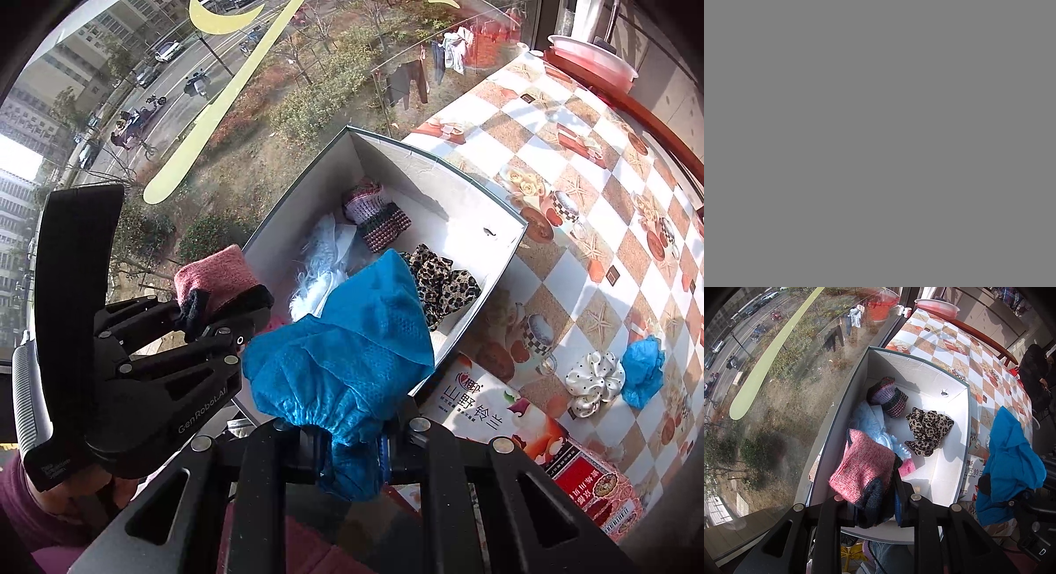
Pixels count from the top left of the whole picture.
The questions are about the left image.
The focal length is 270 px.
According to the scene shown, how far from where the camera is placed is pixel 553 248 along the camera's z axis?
0.263 metres

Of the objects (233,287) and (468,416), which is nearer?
(233,287)

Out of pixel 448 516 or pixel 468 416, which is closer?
pixel 448 516

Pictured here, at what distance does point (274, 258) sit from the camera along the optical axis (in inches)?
11.55

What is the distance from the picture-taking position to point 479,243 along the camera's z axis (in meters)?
0.278

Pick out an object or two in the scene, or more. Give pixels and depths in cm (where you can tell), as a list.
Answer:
- table (585, 246): 24.9 cm
- blue crinkled shoe cover (347, 353): 8.2 cm
- white dotted scrunchie (591, 381)

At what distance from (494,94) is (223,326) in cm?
48.6

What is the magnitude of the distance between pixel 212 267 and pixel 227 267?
11 millimetres

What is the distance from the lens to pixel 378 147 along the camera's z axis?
24.8 cm

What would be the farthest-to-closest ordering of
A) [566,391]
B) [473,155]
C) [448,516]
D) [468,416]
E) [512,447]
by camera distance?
1. [473,155]
2. [566,391]
3. [468,416]
4. [512,447]
5. [448,516]

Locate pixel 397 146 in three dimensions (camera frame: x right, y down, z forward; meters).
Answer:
(0.041, -0.150, 0.231)

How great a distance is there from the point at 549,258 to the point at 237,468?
349 mm

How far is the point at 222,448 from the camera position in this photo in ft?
0.226

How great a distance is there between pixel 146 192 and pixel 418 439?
0.341 metres

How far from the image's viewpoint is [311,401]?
7.8cm

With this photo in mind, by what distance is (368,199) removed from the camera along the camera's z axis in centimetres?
26.3

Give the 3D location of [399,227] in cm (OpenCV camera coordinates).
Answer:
(4.7, -7.9, 27.7)

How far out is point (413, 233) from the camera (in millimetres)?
306
